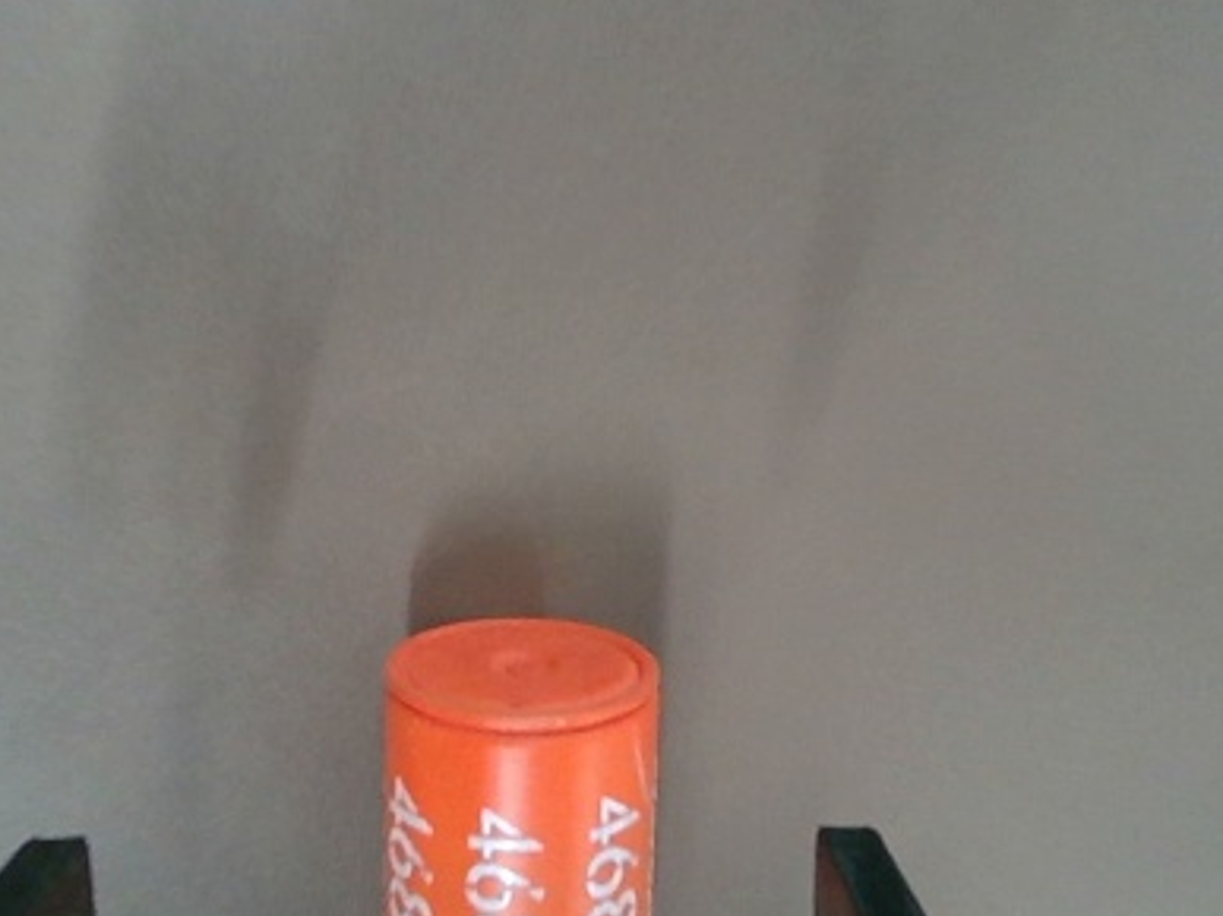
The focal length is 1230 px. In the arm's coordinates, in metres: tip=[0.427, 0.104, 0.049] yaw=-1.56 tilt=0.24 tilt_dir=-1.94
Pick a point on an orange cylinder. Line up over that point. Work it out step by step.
Orange cylinder: at (523, 718)
Going straight down, the gripper lands at: (433, 773)
Offset right in the image ~ 0.014 m
Offset up in the image ~ 0.008 m
Image right, in the arm's axes = (cos(yaw), sin(yaw)) = (cos(-1.56), sin(-1.56)) = (0.011, -1.000)
Image up, in the arm's axes = (-sin(yaw), cos(yaw)) = (1.000, 0.011)
Move = offset right * image right + offset up * image up = 0.014 * (0.011, -1.000) + 0.008 * (1.000, 0.011) = (0.008, -0.014) m
Goal = tip + move = (0.427, 0.104) + (0.008, -0.014) = (0.435, 0.090) m
Distance to move = sqrt(0.008**2 + (-0.014)**2) = 0.016 m
Lined up before moving (within 0.02 m)? 0.016 < 0.02, so yes
